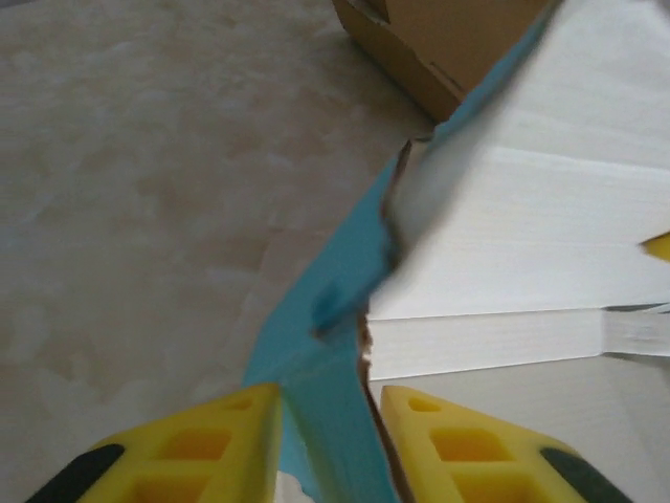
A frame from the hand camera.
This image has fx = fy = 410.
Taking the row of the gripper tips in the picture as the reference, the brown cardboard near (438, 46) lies above it.
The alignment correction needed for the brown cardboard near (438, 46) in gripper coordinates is 9.4 cm to the right and 7.9 cm up.
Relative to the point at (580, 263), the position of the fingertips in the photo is lower.
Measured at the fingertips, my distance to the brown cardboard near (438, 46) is 35.8 cm.
